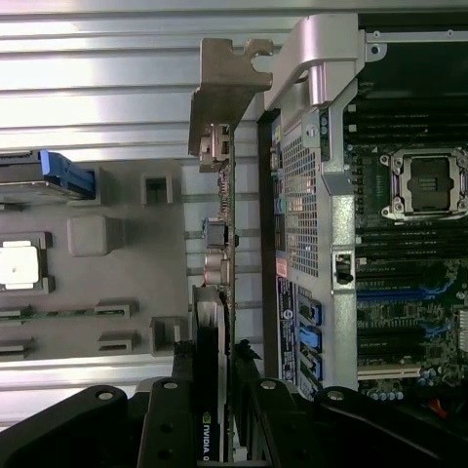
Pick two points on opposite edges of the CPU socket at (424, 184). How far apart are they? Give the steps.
Real span: about 8.3 cm
Edge pixels: (391, 185), (467, 183)
Span in pixels = sqrt((467 - 391)^2 + (185 - 183)^2) = 76 px
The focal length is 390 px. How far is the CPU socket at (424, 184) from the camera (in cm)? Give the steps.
Depth = focal length * real span / span in pixels = 390 * 8.3 / 76 = 42.6 cm
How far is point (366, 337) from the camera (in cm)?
41.0
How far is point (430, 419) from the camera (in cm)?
38.5
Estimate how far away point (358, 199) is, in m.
0.403
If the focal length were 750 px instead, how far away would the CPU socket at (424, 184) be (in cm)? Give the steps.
Depth = focal length * real span / span in pixels = 750 * 8.3 / 76 = 81.9 cm
